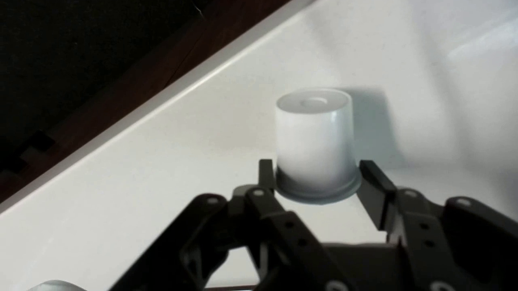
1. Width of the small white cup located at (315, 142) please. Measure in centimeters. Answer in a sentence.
Width-wise, the small white cup located at (315, 142) comes in at 3.9 cm.
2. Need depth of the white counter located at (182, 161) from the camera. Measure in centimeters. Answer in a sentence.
The white counter located at (182, 161) appears at a camera distance of 20.2 cm.
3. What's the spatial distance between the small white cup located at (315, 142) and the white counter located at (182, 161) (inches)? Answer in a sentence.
The vector from the small white cup located at (315, 142) to the white counter located at (182, 161) has a length of 4.0 in.
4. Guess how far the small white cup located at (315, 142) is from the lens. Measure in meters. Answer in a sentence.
The estimated depth of the small white cup located at (315, 142) from the camera is 0.139 m.
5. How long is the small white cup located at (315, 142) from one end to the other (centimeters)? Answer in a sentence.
The actual length of the small white cup located at (315, 142) is close to 6.1 cm.
